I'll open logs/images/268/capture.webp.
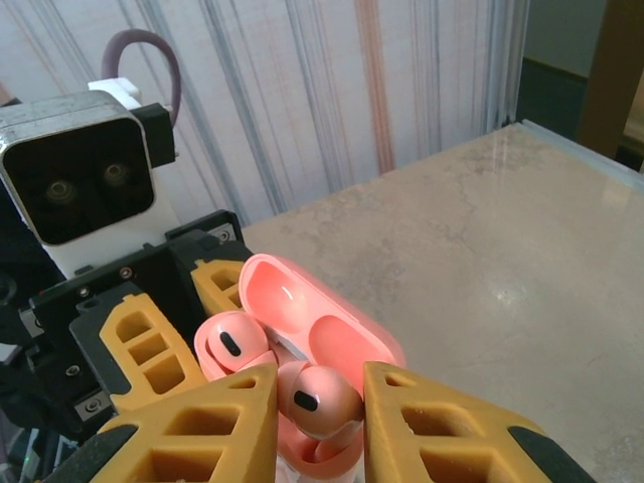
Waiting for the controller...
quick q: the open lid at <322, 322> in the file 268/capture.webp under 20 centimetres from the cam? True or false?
True.

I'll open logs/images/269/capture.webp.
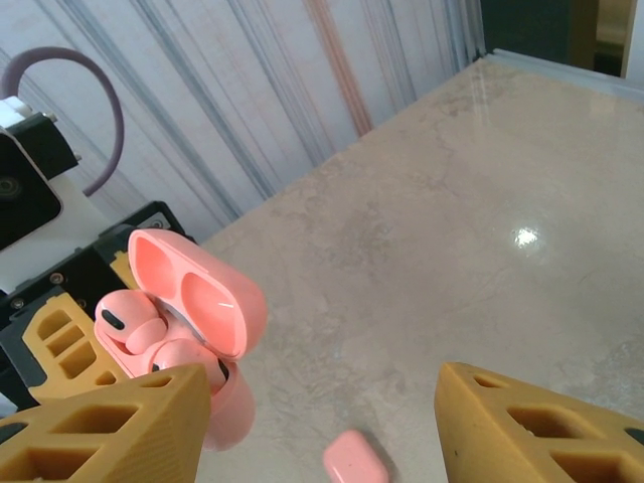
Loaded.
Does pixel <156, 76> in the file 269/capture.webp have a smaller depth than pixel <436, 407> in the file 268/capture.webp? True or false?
False.

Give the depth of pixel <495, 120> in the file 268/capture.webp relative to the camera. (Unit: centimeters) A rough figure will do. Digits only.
78

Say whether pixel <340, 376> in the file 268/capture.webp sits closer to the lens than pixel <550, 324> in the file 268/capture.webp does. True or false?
True.

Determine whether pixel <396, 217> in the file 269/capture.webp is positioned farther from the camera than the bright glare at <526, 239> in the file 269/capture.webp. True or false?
True.

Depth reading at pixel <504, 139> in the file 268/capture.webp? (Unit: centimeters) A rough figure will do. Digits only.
71

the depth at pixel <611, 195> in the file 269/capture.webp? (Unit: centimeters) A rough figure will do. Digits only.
43

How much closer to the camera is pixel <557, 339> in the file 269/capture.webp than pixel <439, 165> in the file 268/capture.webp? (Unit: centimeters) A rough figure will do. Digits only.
33

